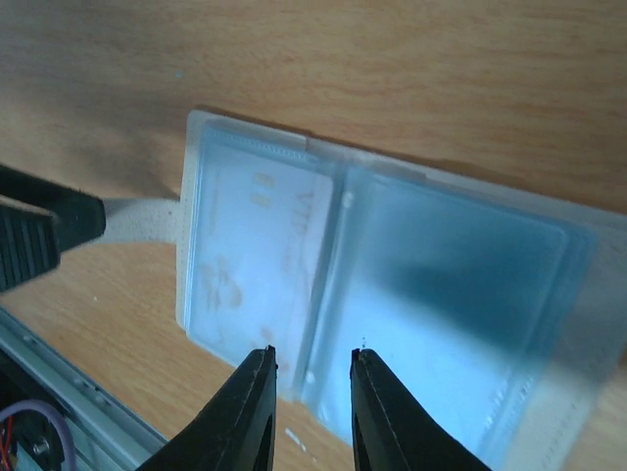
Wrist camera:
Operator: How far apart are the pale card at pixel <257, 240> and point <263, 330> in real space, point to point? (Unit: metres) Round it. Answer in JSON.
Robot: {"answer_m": 0.04}
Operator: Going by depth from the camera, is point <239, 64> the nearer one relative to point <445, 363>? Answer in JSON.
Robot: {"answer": false}
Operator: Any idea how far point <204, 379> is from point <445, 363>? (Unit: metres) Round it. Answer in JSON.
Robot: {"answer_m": 0.13}
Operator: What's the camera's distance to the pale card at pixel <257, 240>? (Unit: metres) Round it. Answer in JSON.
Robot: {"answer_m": 0.14}
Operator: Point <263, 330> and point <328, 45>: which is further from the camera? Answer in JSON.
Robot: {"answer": "point <263, 330>"}
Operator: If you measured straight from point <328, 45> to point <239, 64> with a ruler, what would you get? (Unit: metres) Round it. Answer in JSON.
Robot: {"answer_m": 0.04}
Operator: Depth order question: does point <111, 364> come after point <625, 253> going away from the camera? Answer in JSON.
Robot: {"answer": true}
